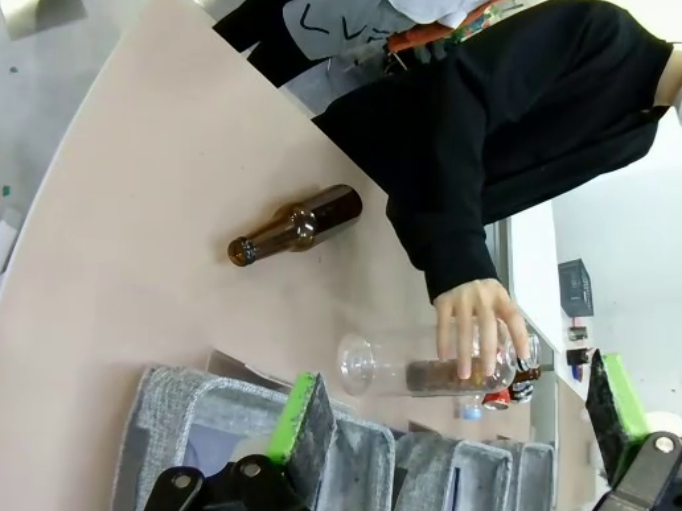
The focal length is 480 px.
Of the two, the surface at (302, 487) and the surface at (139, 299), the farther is the surface at (139, 299).
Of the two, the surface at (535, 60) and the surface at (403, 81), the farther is the surface at (403, 81).
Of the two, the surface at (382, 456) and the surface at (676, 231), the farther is the surface at (676, 231).
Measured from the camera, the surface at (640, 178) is 255.5 centimetres away.
